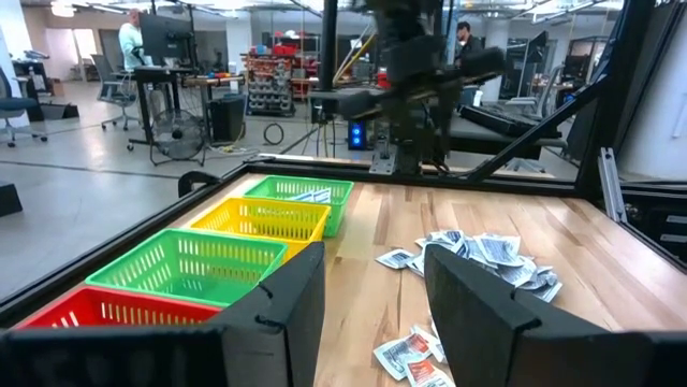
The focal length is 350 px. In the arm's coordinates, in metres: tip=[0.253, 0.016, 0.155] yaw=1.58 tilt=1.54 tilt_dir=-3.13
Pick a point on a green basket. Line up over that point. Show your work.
Green basket: pixel (201, 268)
Where the gripper would land: below the image
Gap right in the image ≈ -0.175 m
Gap up in the image ≈ 0.247 m
Image right, in the arm's axes = (cos(yaw), sin(yaw)) = (cos(1.58), sin(1.58)) = (-0.009, 1.000)
Image up, in the arm's axes = (-sin(yaw), cos(yaw)) = (-1.000, -0.009)
Move = gap right × image right + gap up × image up = -0.175 × (-0.009, 1.000) + 0.247 × (-1.000, -0.009) = (-0.245, -0.177) m
New position = tip + move = (0.253, 0.016) + (-0.245, -0.177) = (0.008, -0.161) m
Distance to move = √((-0.245)² + (-0.177)²) = 0.302 m
Lined up before moving (within 0.02 m)? 0.302 ≥ 0.02, so no
